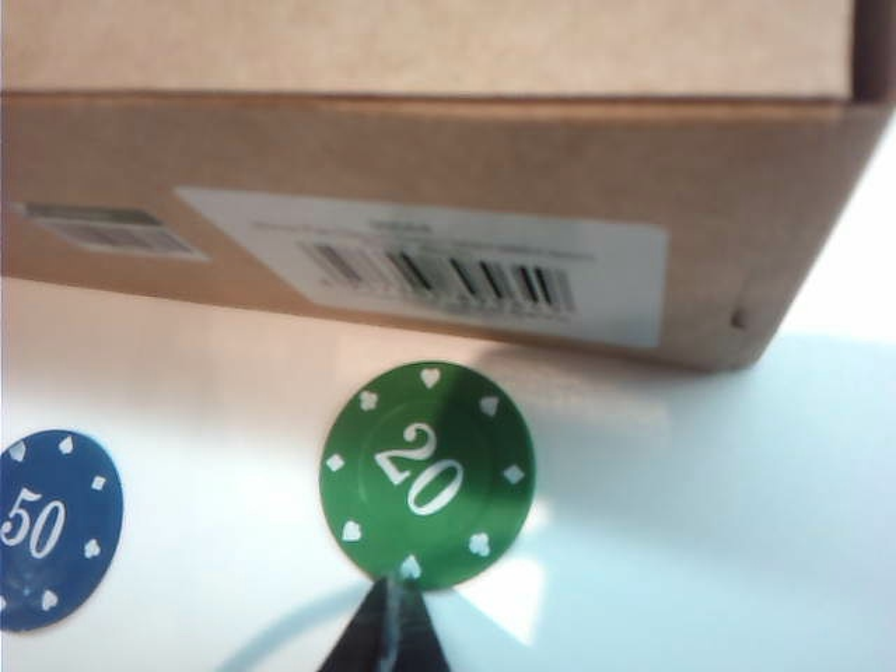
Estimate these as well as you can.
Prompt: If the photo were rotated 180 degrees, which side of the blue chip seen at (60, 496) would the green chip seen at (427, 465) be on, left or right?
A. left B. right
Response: A

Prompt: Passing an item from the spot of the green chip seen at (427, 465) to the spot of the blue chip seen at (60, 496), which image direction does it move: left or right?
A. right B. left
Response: B

